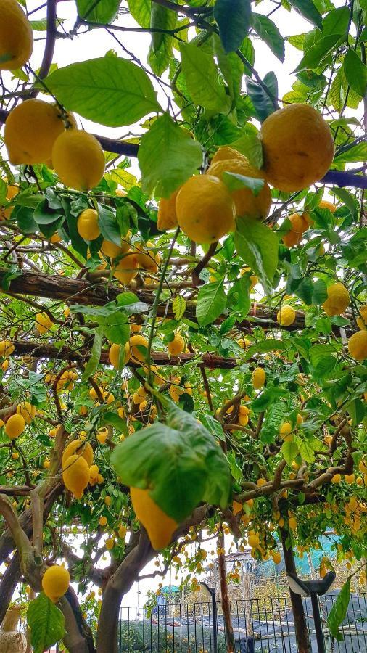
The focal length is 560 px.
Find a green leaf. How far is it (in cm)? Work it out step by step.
Location: (175, 463)
Edges: (125, 440), (230, 490)
Apparent span = √((230 - 125)² + (490 - 440)²) = 116 px
Real span ≈ 8.3 cm
Distance = focal length · real span / apparent span = 560 · 8.3 / 116 = 40.1 cm
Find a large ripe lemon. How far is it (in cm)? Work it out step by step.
Location: (296, 147)
Edges: (292, 191), (299, 104)
Apparent span = √((299 - 292)² + (191 - 104)²) = 87 px
Real span ≈ 9.4 cm
Distance = focal length · real span / apparent span = 560 · 9.4 / 87 = 60.5 cm
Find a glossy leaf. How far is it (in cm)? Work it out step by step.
Location: (106, 90)
Edges: (46, 81), (157, 100)
Apparent span = √((157 - 46)² + (100 - 81)²) = 113 px
Real span ≈ 11.1 cm
Distance = focal length · real span / apparent span = 560 · 11.1 / 113 = 55.0 cm
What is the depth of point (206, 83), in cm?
59.3
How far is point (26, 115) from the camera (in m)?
0.651
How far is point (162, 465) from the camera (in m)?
0.397
